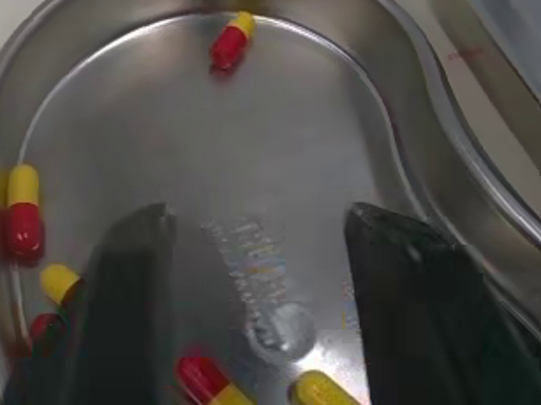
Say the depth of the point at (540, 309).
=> About 5.9 in.
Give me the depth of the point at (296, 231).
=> About 6.4 in.
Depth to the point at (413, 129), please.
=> About 6.7 in.
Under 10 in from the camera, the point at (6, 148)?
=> Yes.
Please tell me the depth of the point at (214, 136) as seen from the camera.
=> About 6.9 in.
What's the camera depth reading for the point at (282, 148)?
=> About 6.8 in.
